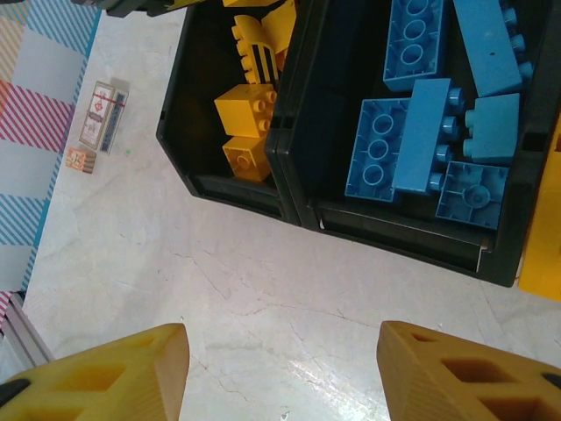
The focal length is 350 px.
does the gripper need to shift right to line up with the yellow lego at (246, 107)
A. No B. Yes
A
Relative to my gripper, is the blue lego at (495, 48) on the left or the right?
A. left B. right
B
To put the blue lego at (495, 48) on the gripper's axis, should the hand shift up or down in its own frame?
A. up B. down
A
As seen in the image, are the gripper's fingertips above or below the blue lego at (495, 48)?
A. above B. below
B
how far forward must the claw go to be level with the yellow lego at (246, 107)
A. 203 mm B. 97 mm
A
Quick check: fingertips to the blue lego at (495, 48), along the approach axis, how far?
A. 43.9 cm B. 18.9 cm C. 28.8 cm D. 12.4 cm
D
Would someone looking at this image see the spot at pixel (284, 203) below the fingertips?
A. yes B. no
B
